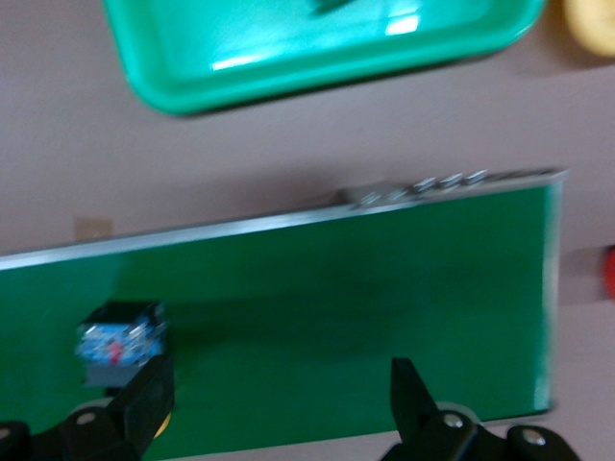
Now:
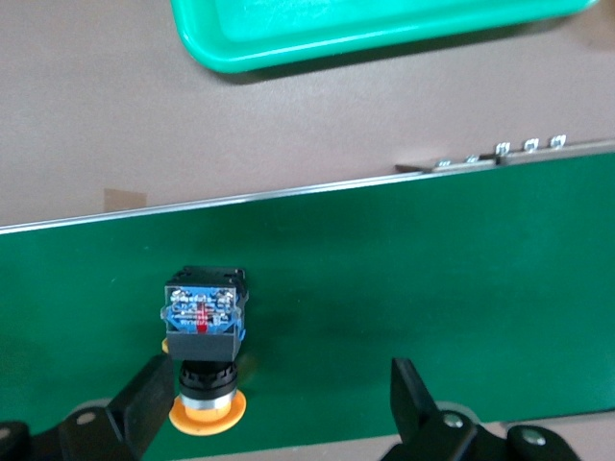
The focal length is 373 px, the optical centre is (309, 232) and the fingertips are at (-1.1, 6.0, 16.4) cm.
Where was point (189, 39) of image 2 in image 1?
[136, 83]
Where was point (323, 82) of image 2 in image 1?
[270, 114]
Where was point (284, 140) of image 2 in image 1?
[234, 170]
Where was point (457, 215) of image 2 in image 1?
[379, 248]
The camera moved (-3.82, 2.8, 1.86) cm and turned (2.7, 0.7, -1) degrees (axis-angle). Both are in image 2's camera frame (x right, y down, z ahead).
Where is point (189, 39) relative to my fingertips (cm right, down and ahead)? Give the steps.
Match in image 1: (136, 83)
Lens distortion: small
Without the rotation = (136, 83) rotated by (-2.7, -0.7, 1) degrees = (136, 99)
Disparity in y = 99 - 39 = 60 px
Pixels from centre = 99 - 232 = -133 px
Depth = (focal length * move down - pixels from centre * move ahead) / disparity = (373 * 2.8 - (-133) * 1.86) / 60 = (1044.4 - (-247.38)) / 60 = 1291.78 / 60 = 21.5 cm
Right of the camera = (x - centre x) * depth / focal length = (189 - 309) * 21.5 / 373 = -6.9 cm
Down from the camera = (y - centre y) * depth / focal length = (39 - 232) * 21.5 / 373 = -11.1 cm
From the fingertips = (right, down, depth) - fingertips = (-6.9, -11.1, 21.5) - (-1.1, 6.0, 16.4) = (-5.8, -17.1, 5.1) cm
Between the fingers? no
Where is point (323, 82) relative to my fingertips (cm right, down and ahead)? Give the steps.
Match in image 1: (270, 114)
Lens distortion: small
Without the rotation = (270, 114) rotated by (-2.7, -0.7, 1) degrees = (268, 132)
Disparity in x = 268 - 323 = -55 px
Pixels from centre = 268 - 309 = -41 px
Depth = (focal length * move right - pixels from centre * move ahead) / disparity = (373 * (-3.82) - (-41) * 1.86) / (-55) = (-1424.86 - (-76.26)) / (-55) = -1348.6 / (-55) = 24.5 cm
Right of the camera = (x - centre x) * depth / focal length = (323 - 309) * 24.5 / 373 = 0.9 cm
Down from the camera = (y - centre y) * depth / focal length = (82 - 232) * 24.5 / 373 = -9.9 cm
From the fingertips = (right, down, depth) - fingertips = (0.9, -9.9, 24.5) - (-1.1, 6.0, 16.4) = (2.0, -15.9, 8.1) cm
Between the fingers? no
